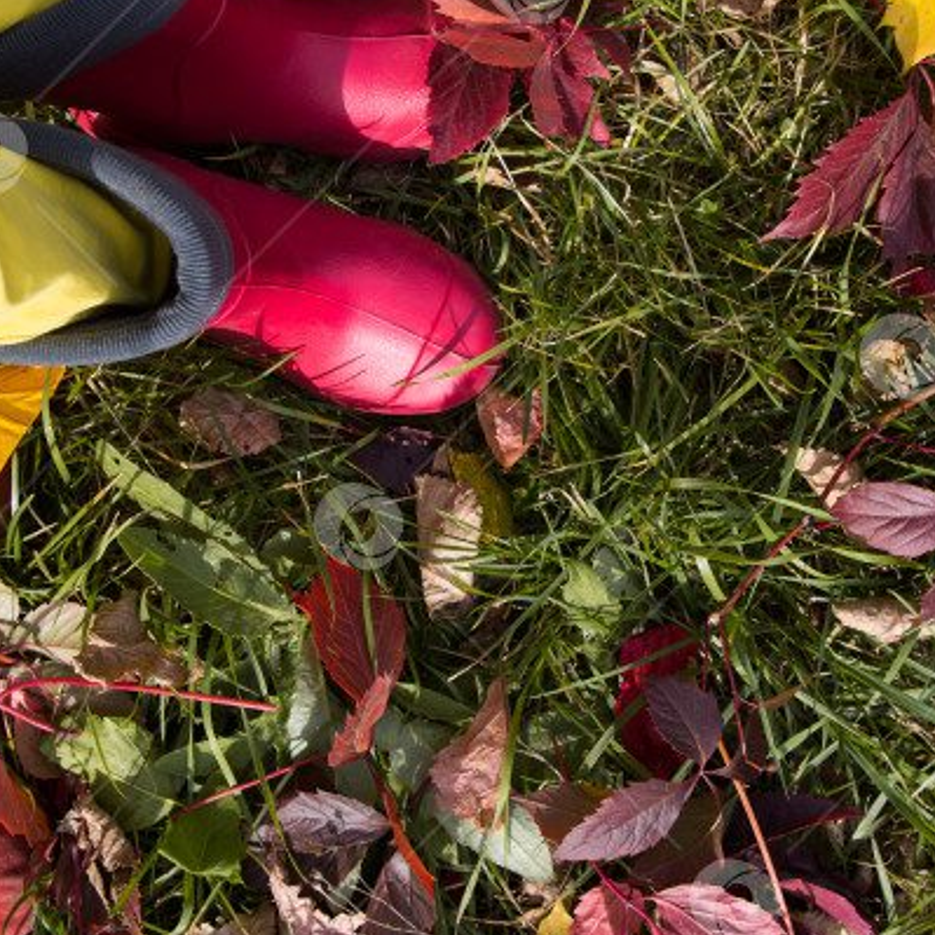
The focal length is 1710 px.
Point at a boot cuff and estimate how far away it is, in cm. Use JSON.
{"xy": [153, 207], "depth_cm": 76.9}
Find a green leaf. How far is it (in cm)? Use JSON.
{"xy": [209, 579], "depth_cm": 88.6}
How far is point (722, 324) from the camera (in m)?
0.893
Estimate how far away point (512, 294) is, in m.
0.912
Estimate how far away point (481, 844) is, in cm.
86.2
